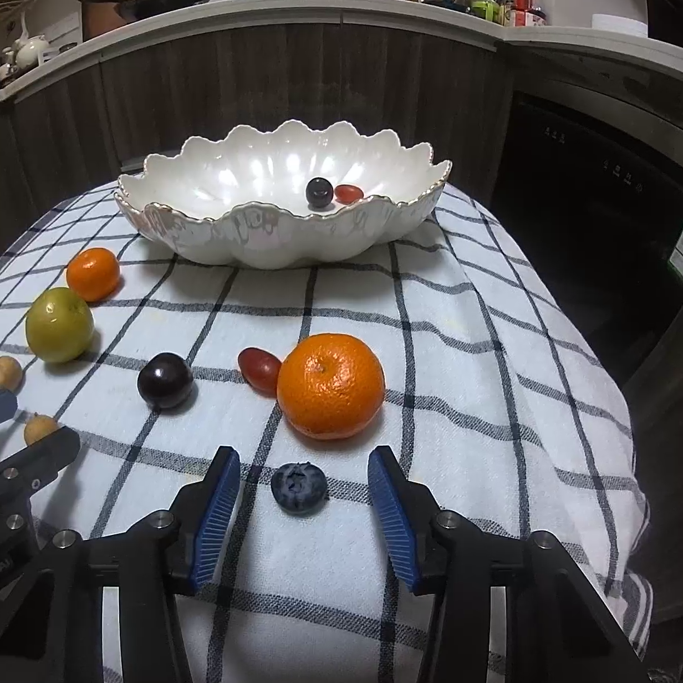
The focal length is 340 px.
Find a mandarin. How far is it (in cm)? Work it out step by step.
Pixel: (331, 381)
Edge pixels: (276, 386), (384, 386)
Apparent size = 384 − 276 = 108 px
Actual size ≈ 4.5 cm
Depth = focal length × actual size ÷ apparent size = 340 × 4.5 ÷ 108 = 14.2 cm
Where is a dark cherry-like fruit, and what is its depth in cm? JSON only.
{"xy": [164, 381], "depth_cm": 15.2}
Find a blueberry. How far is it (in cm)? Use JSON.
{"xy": [297, 484], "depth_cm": 12.4}
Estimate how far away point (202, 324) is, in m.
0.206
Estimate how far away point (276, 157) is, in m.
0.345
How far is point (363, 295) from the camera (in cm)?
21.8
